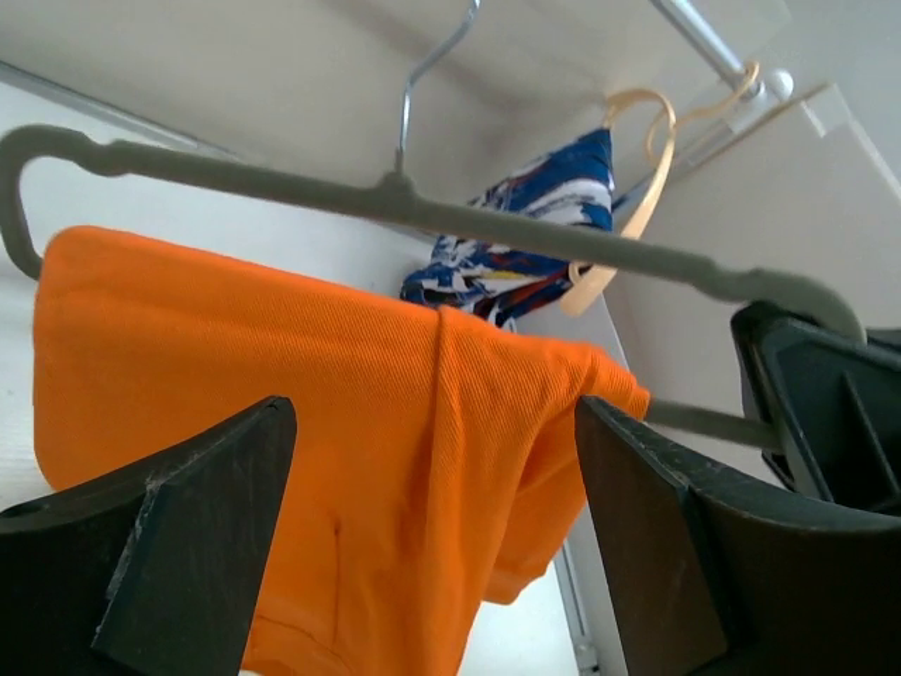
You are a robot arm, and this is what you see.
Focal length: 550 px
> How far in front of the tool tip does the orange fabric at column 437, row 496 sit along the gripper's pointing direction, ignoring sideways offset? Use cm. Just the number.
0.7
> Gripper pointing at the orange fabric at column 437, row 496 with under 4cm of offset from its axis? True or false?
false
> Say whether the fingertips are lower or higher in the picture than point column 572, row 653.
higher
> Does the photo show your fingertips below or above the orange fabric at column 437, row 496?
above
